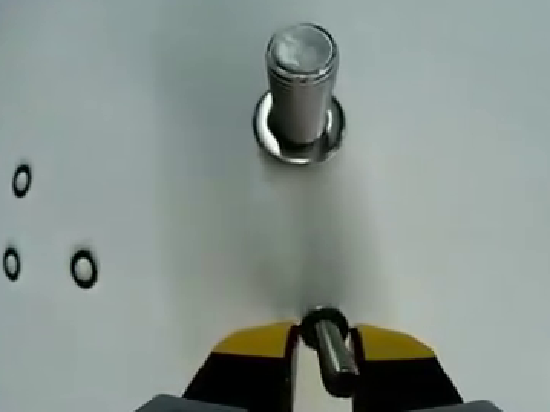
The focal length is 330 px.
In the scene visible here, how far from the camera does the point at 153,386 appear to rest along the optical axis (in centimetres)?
12.8

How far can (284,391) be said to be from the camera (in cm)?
7.3

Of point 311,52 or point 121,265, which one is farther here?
point 121,265

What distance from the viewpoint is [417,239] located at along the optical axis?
129 millimetres

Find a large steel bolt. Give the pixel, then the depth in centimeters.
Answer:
(302,89), 7.9 centimeters

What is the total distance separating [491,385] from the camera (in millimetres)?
116

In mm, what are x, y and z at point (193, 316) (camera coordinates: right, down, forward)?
(-35, 47, 131)

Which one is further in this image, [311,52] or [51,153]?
[51,153]

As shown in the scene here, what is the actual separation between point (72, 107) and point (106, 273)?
9.1 centimetres

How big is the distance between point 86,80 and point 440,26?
0.657ft

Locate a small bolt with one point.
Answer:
(330, 353)

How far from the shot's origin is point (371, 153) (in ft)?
0.443

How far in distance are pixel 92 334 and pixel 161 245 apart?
0.201ft

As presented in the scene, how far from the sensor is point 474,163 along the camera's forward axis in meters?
0.131

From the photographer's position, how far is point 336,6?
14.8cm

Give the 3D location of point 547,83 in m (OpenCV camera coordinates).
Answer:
(0.162, -0.072, 0.134)

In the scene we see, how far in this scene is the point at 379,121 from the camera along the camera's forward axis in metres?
0.137

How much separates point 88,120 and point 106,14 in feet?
0.244
